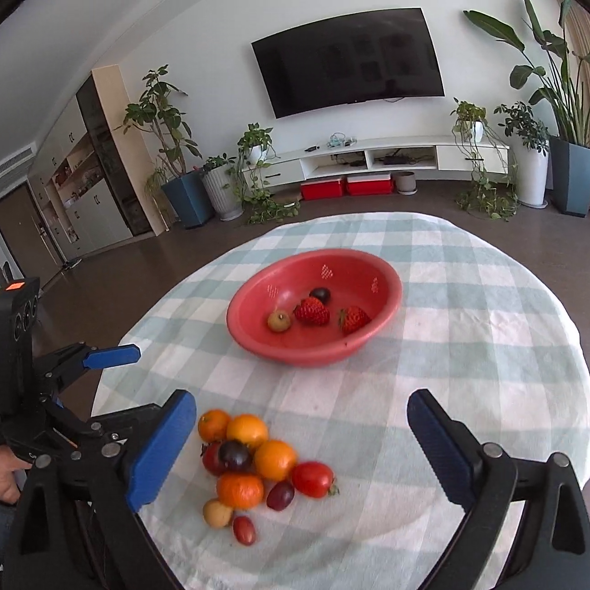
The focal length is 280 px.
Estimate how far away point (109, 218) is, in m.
2.948
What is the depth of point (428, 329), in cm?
29.4
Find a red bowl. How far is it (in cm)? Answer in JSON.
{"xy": [356, 277], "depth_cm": 35.3}
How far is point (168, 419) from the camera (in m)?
0.085
